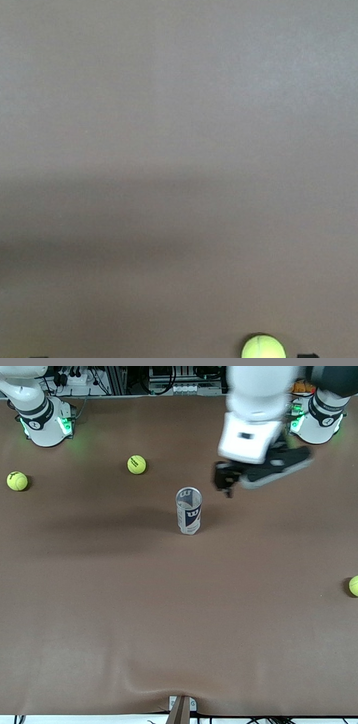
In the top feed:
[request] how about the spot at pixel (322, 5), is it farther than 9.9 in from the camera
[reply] Yes
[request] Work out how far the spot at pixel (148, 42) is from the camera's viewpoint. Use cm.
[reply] 61.1 cm
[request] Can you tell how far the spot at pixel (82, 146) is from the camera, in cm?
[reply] 65.0 cm
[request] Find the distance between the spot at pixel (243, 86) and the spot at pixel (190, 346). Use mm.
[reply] 426 mm
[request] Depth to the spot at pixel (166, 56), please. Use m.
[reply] 0.611 m
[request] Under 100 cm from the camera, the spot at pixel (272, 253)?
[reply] Yes
